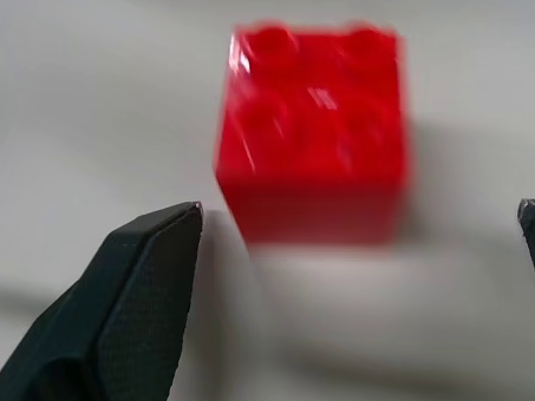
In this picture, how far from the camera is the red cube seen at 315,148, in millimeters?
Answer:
The red cube seen at 315,148 sits about 79 millimeters away.
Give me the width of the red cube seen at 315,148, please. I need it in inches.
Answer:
About 1.2 inches across.
